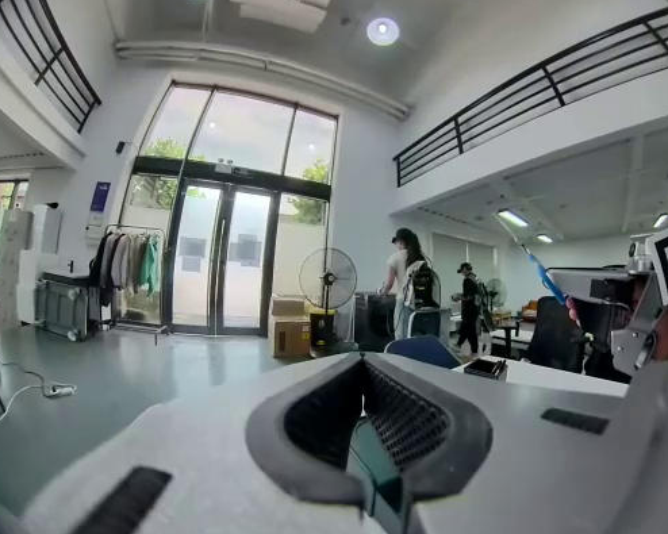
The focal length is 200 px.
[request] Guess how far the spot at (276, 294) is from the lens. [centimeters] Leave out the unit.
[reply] 347.1
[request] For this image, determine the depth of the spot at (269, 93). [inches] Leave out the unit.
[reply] 131.0
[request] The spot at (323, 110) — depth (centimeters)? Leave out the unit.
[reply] 378.2
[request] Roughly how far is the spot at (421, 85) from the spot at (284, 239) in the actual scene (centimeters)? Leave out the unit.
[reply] 433.0
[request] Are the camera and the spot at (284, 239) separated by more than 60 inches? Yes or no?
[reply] yes
